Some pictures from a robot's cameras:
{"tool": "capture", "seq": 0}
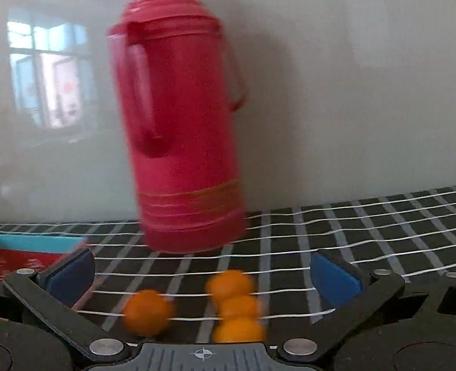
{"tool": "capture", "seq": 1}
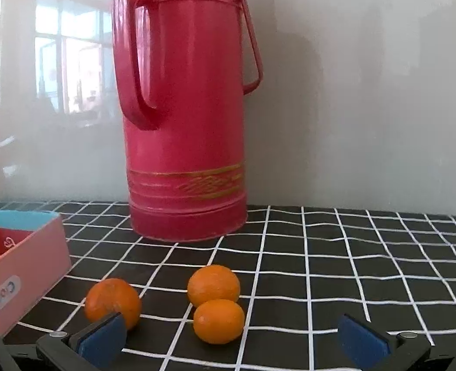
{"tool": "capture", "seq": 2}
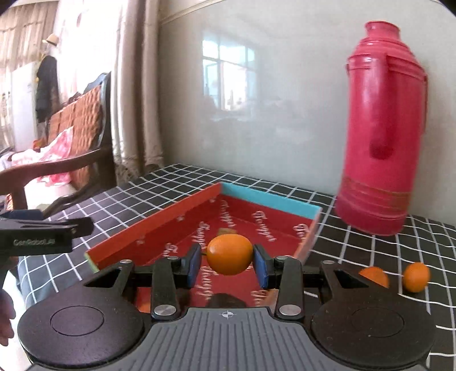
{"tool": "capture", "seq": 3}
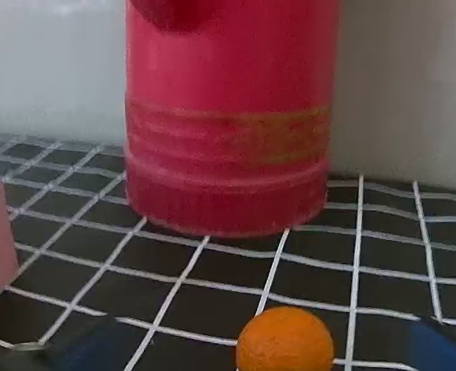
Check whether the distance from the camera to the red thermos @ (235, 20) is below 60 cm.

Yes.

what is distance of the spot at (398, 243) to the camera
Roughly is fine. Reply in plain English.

Its depth is about 28 cm.

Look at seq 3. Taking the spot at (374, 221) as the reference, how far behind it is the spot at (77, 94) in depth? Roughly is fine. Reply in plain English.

It's 14 cm deeper.

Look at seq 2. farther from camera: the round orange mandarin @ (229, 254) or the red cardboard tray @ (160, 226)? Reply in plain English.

I'd go with the red cardboard tray.

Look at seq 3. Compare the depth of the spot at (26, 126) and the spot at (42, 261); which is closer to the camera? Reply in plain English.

The spot at (42, 261) is in front.

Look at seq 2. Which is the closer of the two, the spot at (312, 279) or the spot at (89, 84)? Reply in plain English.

Closer: the spot at (312, 279)

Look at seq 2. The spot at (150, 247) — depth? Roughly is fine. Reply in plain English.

About 24 cm from the camera.

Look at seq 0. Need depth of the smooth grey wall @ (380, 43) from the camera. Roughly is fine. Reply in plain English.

Estimated at 44 cm.

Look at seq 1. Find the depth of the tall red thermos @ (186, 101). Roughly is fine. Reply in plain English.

Depth: 31 cm.

